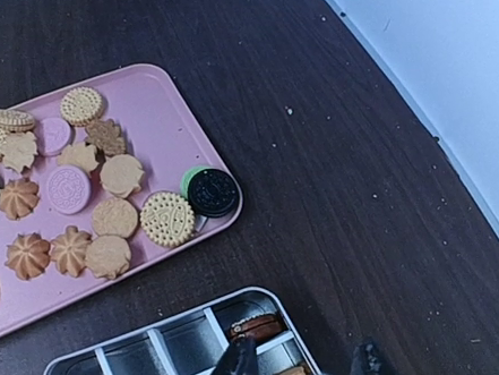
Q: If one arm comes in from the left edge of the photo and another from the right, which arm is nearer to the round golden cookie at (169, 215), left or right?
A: left
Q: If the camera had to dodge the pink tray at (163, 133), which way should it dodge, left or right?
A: right
